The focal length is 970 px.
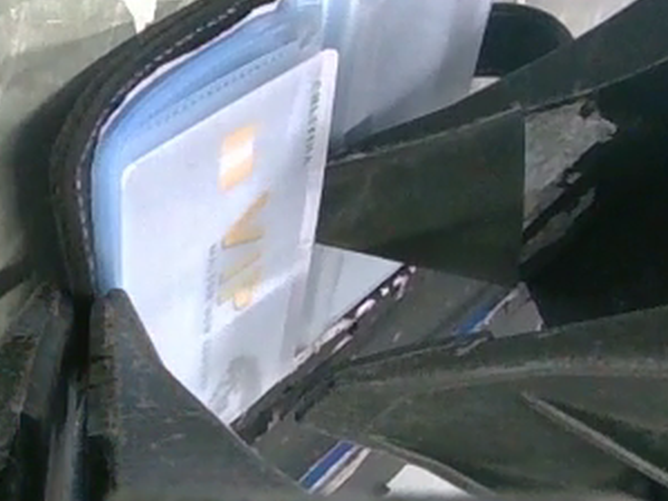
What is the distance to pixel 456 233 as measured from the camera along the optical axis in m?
0.216

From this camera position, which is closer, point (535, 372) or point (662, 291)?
point (535, 372)

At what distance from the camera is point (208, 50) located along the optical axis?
15.6 centimetres

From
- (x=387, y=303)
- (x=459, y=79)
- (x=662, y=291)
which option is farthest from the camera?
(x=387, y=303)

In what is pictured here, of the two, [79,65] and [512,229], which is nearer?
[79,65]

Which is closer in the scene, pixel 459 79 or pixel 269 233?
pixel 269 233

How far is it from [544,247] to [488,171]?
32mm

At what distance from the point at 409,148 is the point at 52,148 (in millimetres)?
80

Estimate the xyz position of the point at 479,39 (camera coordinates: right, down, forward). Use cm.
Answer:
(3.4, -5.1, 24.2)

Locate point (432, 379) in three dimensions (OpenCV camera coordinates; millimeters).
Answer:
(15, 21, 165)

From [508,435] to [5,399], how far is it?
0.353 ft

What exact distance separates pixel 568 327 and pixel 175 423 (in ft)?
0.305

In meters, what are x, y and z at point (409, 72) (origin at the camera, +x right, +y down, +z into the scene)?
(0.016, -0.039, 0.216)

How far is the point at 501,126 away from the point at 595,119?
0.062 ft

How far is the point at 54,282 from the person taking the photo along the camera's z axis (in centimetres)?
15.9

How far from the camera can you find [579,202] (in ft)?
0.722

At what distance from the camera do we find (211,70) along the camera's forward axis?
0.156 meters

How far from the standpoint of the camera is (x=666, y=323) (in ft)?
0.544

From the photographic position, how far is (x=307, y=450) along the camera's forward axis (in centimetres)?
29.0

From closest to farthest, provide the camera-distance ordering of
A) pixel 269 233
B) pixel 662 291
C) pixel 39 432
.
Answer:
pixel 39 432 < pixel 269 233 < pixel 662 291

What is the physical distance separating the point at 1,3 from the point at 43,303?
1.61 inches

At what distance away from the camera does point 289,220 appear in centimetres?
19.3

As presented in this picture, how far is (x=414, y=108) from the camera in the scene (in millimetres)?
228
